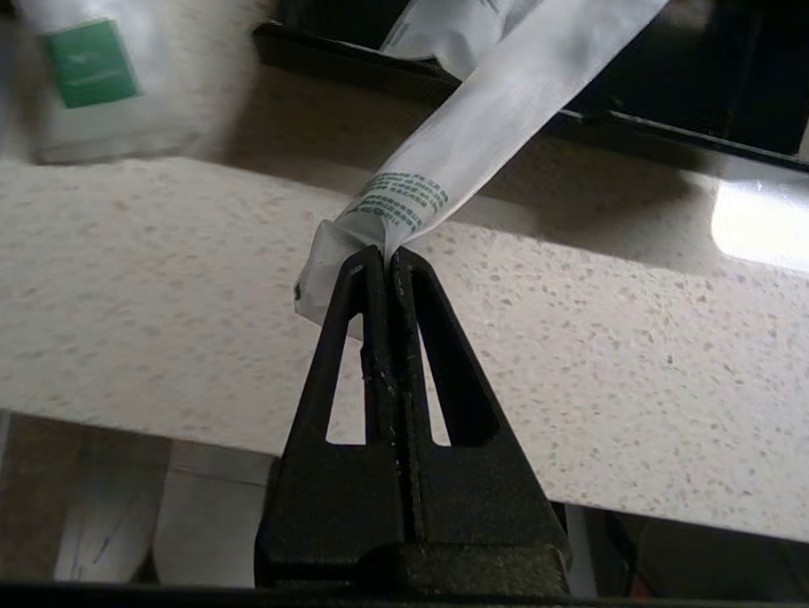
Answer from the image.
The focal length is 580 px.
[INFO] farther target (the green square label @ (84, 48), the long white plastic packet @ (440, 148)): The green square label
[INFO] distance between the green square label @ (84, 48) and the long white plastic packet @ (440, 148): 15 cm
